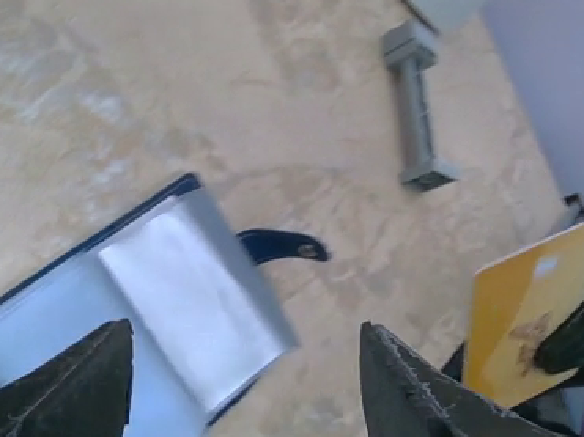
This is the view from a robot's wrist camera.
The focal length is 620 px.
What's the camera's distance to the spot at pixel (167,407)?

25.8 cm

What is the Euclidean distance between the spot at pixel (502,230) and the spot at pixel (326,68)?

24.4 cm

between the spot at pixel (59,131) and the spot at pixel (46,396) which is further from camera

The spot at pixel (59,131)

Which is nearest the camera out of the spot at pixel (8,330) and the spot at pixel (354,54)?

The spot at pixel (8,330)

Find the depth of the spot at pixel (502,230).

57.3 cm

